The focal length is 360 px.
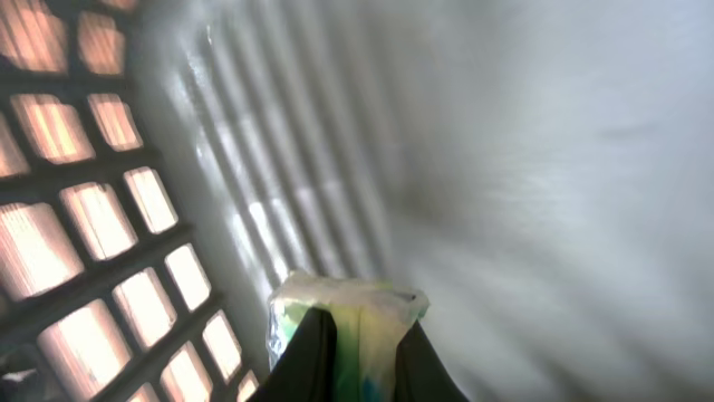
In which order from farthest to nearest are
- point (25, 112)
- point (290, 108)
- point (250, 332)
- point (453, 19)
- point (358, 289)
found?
1. point (250, 332)
2. point (290, 108)
3. point (453, 19)
4. point (25, 112)
5. point (358, 289)

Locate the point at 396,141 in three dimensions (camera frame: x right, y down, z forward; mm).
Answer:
(16, -26, 153)

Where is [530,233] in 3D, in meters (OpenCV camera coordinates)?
(0.074, 0.014, 0.155)

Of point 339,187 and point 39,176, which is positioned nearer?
point 39,176

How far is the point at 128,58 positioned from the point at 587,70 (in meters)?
0.178

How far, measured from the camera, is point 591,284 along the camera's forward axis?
156mm

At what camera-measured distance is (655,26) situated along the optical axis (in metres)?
0.127

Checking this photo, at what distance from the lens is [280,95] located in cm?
15.6

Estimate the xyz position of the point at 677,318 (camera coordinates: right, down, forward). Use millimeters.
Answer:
(136, 50, 153)

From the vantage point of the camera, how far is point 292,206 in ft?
0.558

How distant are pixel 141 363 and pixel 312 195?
0.092 m

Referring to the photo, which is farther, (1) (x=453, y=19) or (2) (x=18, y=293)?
(1) (x=453, y=19)

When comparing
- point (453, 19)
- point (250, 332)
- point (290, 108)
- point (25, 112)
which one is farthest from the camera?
point (250, 332)

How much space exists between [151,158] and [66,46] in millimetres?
48

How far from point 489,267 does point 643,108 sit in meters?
0.085

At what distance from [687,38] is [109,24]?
208 mm

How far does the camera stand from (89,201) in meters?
0.126

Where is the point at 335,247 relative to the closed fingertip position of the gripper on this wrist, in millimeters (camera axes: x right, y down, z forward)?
(-10, -12, 76)

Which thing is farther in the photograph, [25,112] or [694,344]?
[694,344]

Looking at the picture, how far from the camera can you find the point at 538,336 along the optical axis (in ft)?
0.545

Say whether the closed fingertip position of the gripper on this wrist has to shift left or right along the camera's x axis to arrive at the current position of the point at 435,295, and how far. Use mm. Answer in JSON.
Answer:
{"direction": "right", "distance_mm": 37}

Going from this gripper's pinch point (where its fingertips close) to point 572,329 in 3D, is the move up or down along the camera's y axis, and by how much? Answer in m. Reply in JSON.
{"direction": "down", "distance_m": 0.024}

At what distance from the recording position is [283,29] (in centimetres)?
14.7

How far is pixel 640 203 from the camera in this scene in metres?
0.144

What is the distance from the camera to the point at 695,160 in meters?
0.137

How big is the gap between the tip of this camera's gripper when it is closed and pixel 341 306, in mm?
18

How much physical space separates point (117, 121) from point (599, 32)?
185 millimetres
